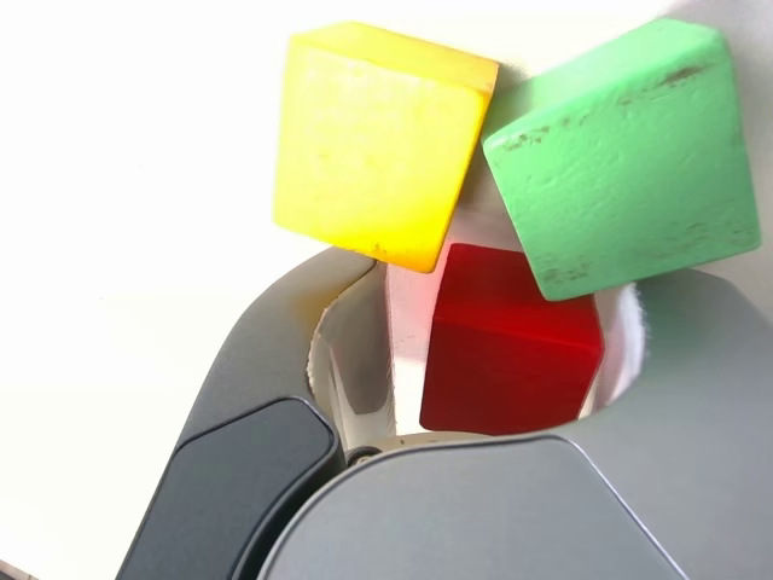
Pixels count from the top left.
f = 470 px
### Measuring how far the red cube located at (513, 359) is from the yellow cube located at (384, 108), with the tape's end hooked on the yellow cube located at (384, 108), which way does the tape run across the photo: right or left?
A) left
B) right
B

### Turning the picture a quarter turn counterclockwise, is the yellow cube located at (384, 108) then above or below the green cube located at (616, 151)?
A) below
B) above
A

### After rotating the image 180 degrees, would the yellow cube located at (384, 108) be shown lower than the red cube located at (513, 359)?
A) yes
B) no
A

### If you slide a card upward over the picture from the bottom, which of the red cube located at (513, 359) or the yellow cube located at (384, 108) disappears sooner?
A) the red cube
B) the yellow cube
A

